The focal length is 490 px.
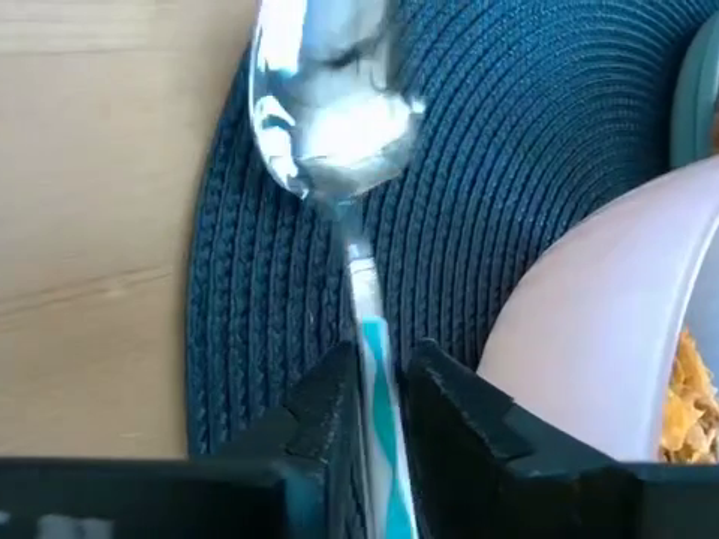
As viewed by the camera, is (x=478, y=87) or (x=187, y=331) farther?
(x=478, y=87)

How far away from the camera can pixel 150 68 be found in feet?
0.329

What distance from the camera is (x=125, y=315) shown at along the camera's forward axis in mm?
96

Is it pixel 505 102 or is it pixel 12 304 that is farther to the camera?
pixel 505 102

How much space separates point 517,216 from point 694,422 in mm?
84

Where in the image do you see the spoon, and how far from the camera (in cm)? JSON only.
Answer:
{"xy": [334, 128], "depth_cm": 11.4}

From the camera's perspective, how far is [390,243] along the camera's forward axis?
0.425ft

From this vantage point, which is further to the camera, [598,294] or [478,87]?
[478,87]

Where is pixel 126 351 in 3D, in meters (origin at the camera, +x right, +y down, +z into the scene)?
(-0.048, 0.017, 0.096)

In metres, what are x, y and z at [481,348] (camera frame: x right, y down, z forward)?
(0.035, 0.023, 0.142)

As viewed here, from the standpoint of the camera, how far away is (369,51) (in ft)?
0.382

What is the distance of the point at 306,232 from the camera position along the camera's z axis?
0.115 meters

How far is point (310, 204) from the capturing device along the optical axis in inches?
4.53

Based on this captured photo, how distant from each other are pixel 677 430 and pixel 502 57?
12.8cm

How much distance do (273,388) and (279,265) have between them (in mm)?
28

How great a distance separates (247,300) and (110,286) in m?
0.028

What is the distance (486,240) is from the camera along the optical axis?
15.1 cm

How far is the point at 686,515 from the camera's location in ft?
0.120
